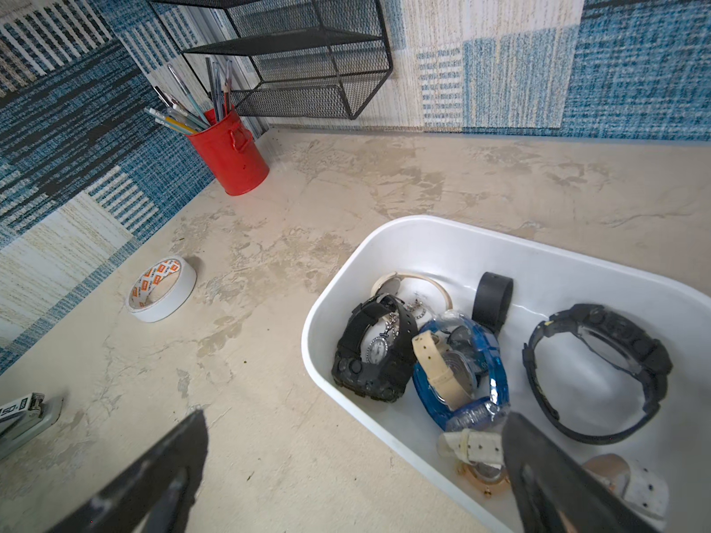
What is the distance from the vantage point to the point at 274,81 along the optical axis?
0.614 metres

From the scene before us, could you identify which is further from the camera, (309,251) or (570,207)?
(309,251)

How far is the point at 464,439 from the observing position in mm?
174

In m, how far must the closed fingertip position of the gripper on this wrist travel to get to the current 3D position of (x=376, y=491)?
0.162

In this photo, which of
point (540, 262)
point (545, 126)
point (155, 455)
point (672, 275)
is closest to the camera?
point (155, 455)

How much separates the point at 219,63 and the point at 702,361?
64.1 cm

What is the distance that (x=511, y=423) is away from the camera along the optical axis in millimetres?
92

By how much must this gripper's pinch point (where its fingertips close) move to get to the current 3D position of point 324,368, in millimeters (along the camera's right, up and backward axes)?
(-25, -25, -139)

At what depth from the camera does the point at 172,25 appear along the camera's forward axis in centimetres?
57.0

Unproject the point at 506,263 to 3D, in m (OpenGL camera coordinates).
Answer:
(0.124, 0.003, -0.246)

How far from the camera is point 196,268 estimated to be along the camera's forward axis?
0.455 m

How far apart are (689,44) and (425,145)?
282 millimetres

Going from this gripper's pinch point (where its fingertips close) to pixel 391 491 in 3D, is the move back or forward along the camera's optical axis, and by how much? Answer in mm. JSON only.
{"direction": "forward", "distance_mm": 121}

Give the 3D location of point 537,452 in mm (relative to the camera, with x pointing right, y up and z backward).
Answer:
(48, -46, -79)

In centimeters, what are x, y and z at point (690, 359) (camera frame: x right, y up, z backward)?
(19.9, -5.1, -17.8)

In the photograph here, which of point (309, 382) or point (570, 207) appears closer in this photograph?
point (309, 382)

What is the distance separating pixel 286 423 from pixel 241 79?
2.205ft

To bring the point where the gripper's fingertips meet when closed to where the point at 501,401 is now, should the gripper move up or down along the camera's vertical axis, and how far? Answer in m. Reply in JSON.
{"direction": "down", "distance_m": 0.034}

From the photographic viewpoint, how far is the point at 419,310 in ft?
0.955

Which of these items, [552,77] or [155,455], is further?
[552,77]

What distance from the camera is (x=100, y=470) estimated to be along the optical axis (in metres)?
0.298

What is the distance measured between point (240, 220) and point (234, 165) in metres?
0.094

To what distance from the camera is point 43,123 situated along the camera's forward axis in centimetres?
47.4

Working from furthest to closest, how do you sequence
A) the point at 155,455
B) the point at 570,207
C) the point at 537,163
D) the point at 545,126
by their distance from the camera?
the point at 545,126 → the point at 537,163 → the point at 570,207 → the point at 155,455

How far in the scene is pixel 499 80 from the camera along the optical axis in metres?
0.408

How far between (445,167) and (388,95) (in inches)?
7.34

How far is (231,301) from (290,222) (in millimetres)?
137
